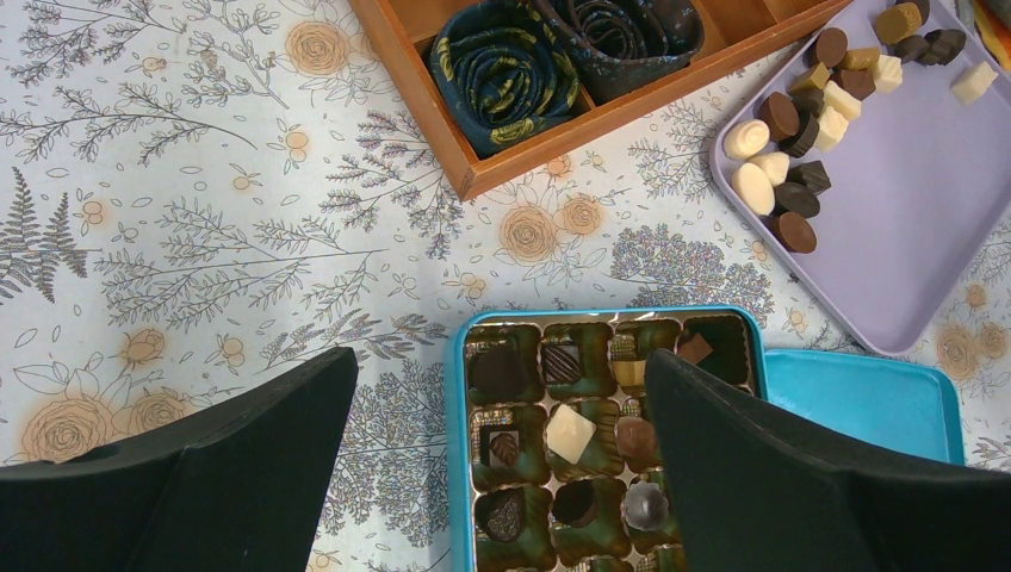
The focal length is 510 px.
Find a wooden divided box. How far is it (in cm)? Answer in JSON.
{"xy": [752, 26], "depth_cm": 37.5}
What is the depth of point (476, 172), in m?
0.288
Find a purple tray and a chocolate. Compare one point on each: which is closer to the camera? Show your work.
Purple tray: pixel (917, 166), depth ≈ 42.8 cm
Chocolate: pixel (777, 112), depth ≈ 38.1 cm
Compare the depths: 38.1 < 42.8
Answer: chocolate
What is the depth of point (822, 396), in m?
0.369
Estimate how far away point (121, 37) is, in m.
0.302
